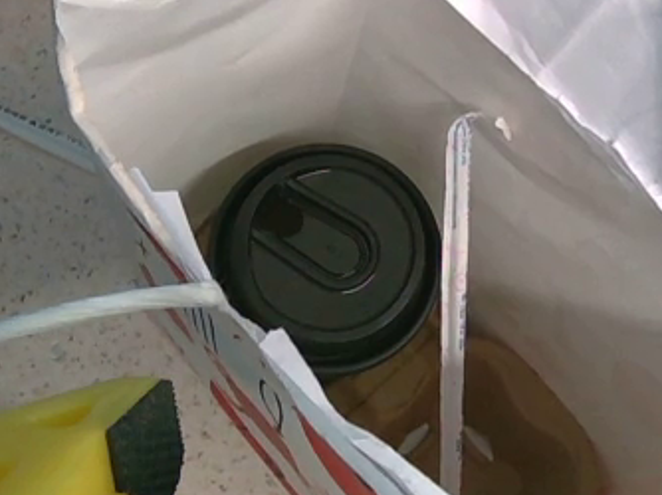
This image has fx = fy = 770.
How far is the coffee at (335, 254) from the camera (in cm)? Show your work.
True span ≈ 8.6 cm
Opposite edges: (245, 179), (420, 324)
Apparent span = √((420 − 245)² + (324 − 179)²) = 227 px
Depth = focal length × true span / apparent span = 770 × 8.6 / 227 = 29.2 cm
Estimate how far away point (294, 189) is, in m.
0.291
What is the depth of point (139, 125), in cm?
23.1
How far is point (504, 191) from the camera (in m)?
0.296
